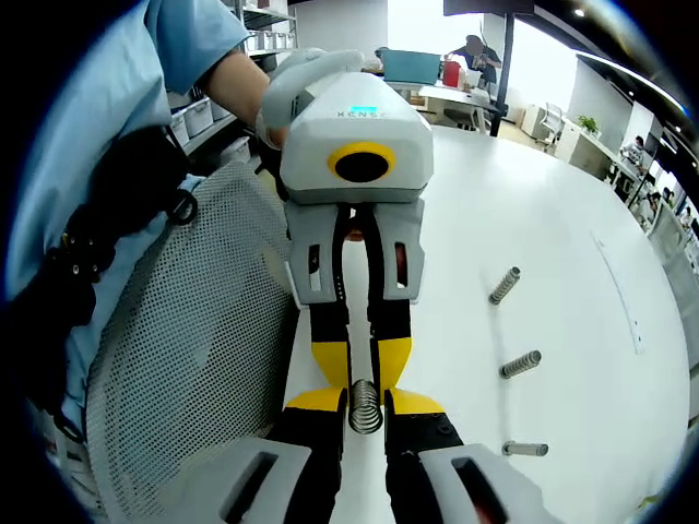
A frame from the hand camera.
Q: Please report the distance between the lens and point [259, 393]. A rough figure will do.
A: 21 cm
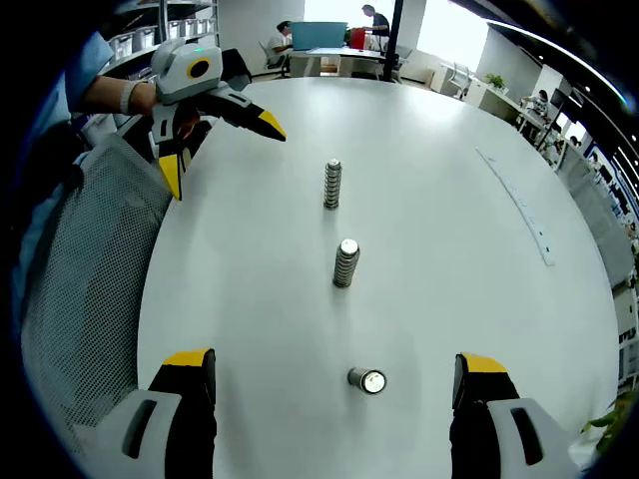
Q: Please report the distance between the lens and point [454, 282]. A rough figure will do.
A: 19 cm
